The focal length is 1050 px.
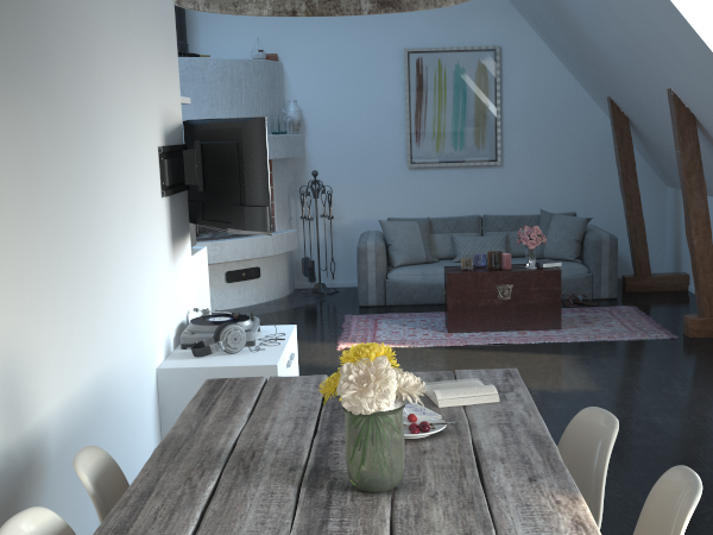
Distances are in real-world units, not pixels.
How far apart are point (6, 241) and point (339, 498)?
4.85ft

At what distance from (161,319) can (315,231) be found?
5.67 m

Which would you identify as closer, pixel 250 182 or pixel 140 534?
pixel 140 534

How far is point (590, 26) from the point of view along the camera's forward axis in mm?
8477

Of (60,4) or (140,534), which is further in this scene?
(60,4)

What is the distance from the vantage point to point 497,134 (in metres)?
10.8

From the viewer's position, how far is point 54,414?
372cm

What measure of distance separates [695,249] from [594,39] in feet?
6.58

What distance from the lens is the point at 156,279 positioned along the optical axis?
5383 mm

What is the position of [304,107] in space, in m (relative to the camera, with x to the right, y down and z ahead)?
(-0.52, -1.62, 10.89)

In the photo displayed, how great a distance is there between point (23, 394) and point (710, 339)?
19.0 feet

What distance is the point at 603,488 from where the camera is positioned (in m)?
2.94

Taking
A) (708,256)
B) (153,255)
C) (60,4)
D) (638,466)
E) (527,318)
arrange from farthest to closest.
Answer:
(527,318) → (708,256) → (153,255) → (638,466) → (60,4)

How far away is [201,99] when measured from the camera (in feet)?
32.0

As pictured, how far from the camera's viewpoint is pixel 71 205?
404 centimetres

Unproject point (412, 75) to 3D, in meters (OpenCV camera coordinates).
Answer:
(0.58, -1.94, 10.78)

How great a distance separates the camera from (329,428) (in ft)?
10.3

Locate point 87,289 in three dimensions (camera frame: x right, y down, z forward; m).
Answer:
(-1.05, 0.09, 4.19)

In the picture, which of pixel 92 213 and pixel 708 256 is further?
pixel 708 256

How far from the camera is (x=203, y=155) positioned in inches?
242

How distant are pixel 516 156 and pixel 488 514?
8.78 m

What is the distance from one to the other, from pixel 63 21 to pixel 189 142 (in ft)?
7.46

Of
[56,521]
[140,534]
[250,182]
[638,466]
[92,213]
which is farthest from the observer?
[250,182]
